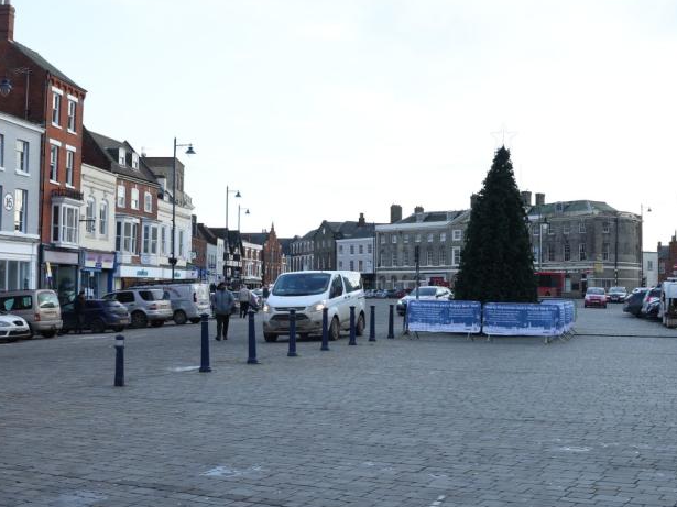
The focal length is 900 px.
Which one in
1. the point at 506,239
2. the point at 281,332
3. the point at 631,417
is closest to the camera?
the point at 631,417

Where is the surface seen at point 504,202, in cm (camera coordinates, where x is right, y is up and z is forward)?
(588, 179, 3129)

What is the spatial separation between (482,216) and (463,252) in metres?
1.45

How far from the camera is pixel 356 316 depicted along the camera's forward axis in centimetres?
2708

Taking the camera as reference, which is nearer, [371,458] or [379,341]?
[371,458]

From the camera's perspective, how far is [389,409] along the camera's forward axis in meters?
11.5

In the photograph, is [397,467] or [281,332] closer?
[397,467]

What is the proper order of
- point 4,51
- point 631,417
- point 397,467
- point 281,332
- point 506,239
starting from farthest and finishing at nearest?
point 4,51, point 506,239, point 281,332, point 631,417, point 397,467

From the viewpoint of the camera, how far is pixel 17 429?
1034cm

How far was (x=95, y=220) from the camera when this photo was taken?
2239 inches

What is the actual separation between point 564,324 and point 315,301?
8.88 metres

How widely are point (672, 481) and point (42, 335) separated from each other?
99.9ft

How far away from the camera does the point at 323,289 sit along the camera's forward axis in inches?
1037

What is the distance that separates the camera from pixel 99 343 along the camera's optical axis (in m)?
27.8

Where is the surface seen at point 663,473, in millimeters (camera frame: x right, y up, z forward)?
(2739, -1864, 7286)

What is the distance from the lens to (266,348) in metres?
23.7

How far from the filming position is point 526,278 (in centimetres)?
3079

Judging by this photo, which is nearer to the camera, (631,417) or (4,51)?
(631,417)

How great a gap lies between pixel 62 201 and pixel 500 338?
3155 cm

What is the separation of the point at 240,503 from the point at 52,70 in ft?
160

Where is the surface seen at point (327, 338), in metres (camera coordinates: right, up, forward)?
(-0.24, -2.17, 23.18)

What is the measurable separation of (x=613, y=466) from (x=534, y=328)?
1977cm

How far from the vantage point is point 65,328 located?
35.6 meters
